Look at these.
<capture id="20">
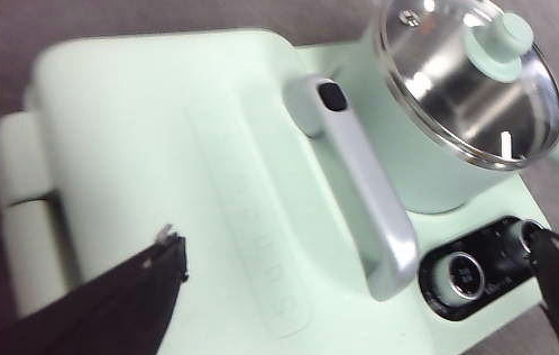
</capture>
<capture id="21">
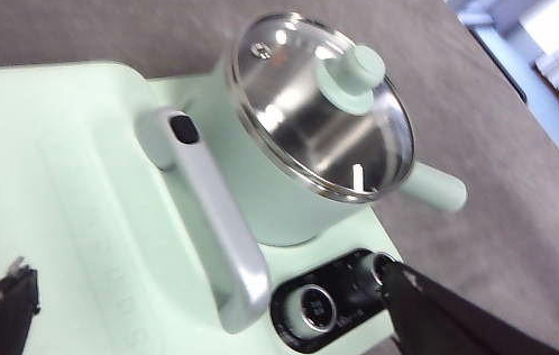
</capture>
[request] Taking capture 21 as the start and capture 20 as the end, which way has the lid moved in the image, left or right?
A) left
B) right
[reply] B
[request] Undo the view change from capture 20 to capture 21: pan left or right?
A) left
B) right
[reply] A
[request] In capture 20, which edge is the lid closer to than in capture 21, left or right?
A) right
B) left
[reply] A
